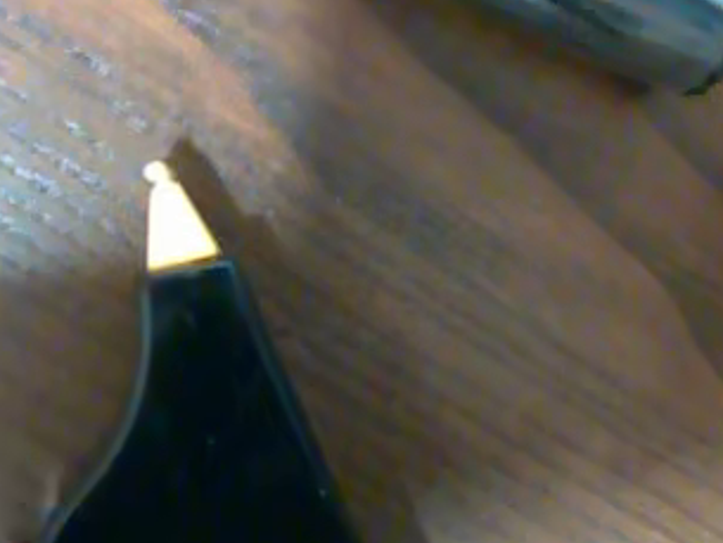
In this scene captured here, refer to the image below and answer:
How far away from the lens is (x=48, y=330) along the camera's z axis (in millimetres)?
92

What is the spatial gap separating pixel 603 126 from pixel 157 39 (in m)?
0.059

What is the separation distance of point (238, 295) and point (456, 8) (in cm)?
4.7

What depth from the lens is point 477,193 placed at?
0.104 metres

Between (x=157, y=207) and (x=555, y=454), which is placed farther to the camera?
(x=555, y=454)

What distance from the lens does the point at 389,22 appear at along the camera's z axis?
9.8 cm

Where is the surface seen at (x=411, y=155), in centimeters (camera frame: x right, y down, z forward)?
(0.6, -1.5, 10.1)

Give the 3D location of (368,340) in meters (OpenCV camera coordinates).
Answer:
(0.001, 0.009, 0.102)

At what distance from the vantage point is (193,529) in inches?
3.24

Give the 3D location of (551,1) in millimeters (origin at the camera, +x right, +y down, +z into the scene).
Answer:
(22, -31, 91)

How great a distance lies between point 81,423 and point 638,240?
0.259 feet

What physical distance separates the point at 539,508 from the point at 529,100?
0.188 ft

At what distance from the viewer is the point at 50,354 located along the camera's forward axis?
0.092 metres

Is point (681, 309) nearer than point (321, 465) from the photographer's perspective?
No

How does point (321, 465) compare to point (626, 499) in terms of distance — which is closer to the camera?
point (321, 465)

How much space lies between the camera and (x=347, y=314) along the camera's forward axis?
10.1cm

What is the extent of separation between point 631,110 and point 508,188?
2.0 cm

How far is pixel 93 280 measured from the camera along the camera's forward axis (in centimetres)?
9.3

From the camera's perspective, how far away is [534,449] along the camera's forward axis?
0.109m

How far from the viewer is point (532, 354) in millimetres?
108
